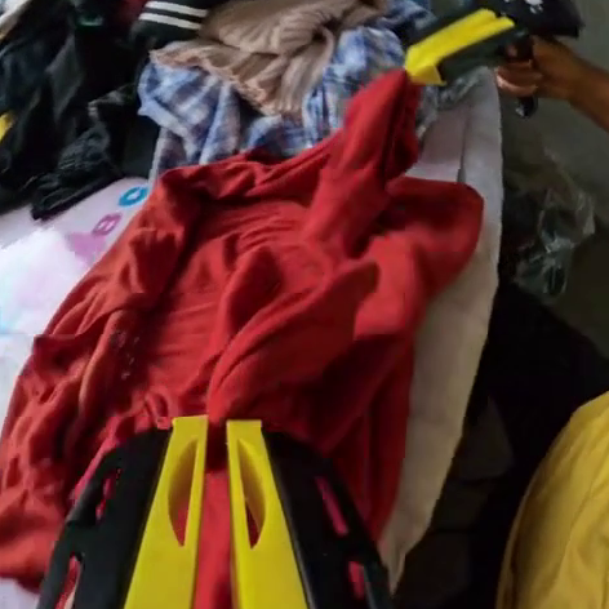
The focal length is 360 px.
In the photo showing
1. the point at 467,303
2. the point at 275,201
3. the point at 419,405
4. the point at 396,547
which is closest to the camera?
the point at 396,547

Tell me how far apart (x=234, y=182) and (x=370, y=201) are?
0.648 feet

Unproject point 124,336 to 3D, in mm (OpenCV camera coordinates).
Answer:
(-207, 29, 389)

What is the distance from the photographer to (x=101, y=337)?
1.252ft

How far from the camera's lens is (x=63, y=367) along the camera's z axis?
38.8 cm

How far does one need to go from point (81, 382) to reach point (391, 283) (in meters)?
0.350

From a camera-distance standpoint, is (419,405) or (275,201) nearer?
(419,405)

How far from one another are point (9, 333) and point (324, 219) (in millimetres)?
496

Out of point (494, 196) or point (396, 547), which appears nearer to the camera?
point (396, 547)

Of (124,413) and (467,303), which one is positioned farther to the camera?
(467,303)

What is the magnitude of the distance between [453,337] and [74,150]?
0.763 meters

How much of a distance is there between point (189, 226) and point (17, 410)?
1.126 feet

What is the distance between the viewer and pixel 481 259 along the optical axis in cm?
46.2

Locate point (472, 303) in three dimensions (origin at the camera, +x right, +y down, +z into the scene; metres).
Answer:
(0.196, -0.011, 0.420)

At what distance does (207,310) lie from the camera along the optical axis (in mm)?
420

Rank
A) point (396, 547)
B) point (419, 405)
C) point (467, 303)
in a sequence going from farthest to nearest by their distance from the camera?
point (467, 303) > point (419, 405) > point (396, 547)

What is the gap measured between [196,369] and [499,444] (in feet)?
2.097

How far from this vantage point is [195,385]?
347 mm

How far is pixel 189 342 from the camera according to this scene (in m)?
0.396

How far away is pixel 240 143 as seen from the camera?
56.5 centimetres

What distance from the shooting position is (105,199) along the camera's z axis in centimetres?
62.4

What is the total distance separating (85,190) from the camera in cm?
64.5

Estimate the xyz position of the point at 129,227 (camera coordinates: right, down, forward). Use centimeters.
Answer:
(-23.6, -12.1, 48.2)
